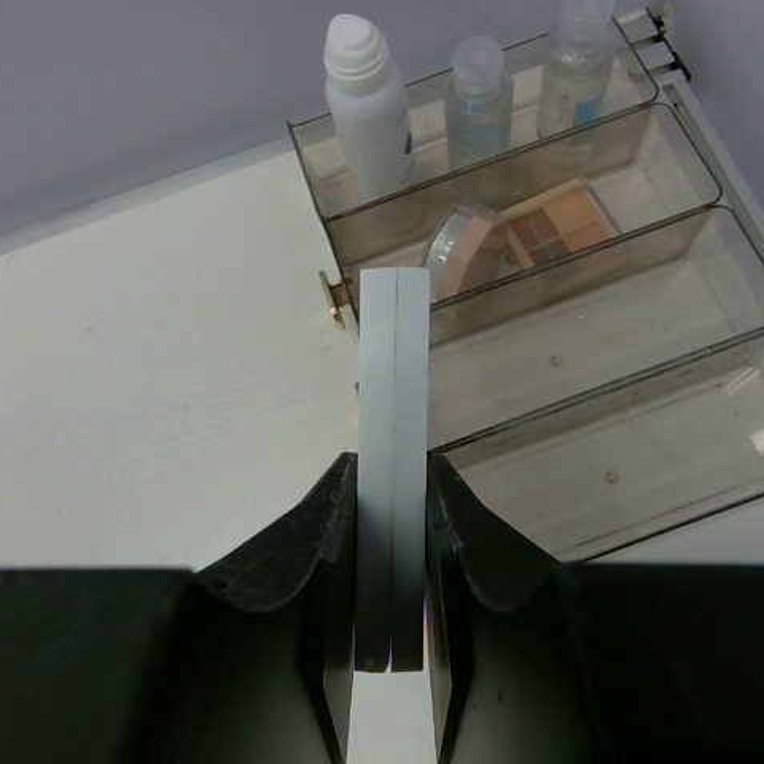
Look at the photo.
What's the span of the white-capped bottle seen at 479,91 along its longest direction? Roughly is fine. Answer: Approx. 69 mm
please estimate depth for the white-capped bottle seen at 479,91
Roughly is fine. Answer: Approx. 349 mm
The organizer seen at 604,470 is how far from the white bottle seen at 366,96? Roughly is fine. Answer: Approx. 253 mm
To pick up the white-capped bottle seen at 479,91, how wide is it across? Roughly is fine. Answer: Approx. 38 mm
I'd like to know which is nearer the camera: the white bottle seen at 366,96 or the organizer seen at 604,470. Answer: The white bottle
